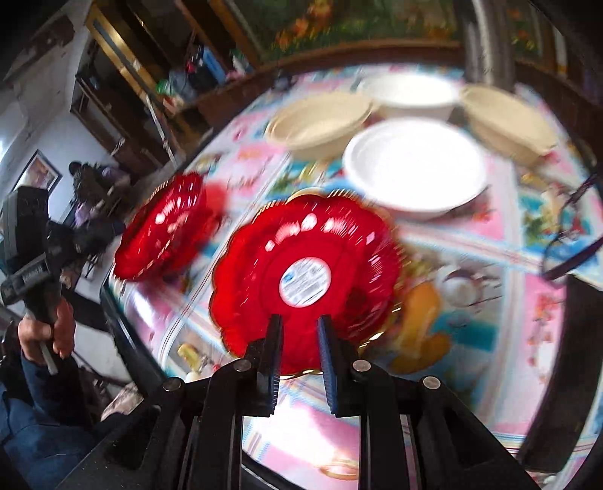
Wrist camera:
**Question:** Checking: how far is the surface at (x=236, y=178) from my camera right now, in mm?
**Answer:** 332 millimetres or so.

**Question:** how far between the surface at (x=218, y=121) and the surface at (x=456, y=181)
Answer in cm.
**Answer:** Somewhere around 185.8 centimetres.

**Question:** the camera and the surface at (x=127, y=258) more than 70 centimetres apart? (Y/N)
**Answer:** N

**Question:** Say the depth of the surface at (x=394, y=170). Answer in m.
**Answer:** Around 0.211 metres.

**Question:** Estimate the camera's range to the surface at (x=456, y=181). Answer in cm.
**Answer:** 17.6 centimetres, roughly.

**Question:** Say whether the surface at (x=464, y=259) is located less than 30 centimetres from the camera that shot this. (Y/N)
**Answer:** Y

